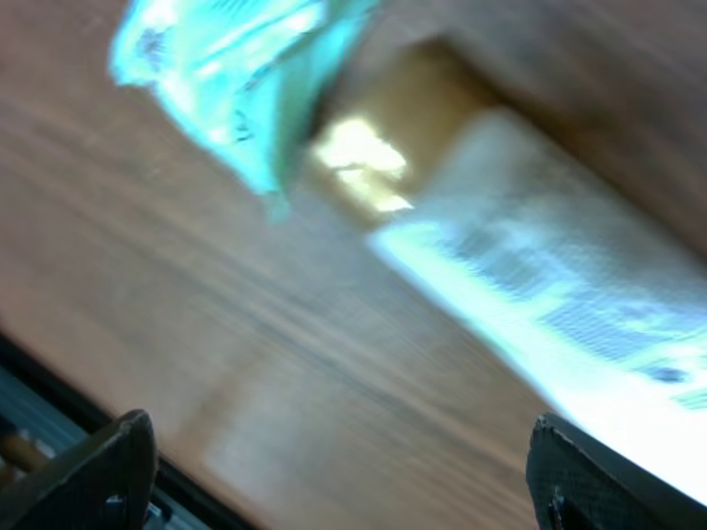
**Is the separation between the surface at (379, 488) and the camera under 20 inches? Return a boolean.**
true

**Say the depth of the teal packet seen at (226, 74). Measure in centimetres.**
around 13.4 centimetres

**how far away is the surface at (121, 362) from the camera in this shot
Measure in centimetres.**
around 28.5 centimetres

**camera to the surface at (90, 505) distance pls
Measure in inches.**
around 2.8 inches

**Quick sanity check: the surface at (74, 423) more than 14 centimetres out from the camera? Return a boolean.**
true

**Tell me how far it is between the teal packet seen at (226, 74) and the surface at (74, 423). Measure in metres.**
around 0.285 metres

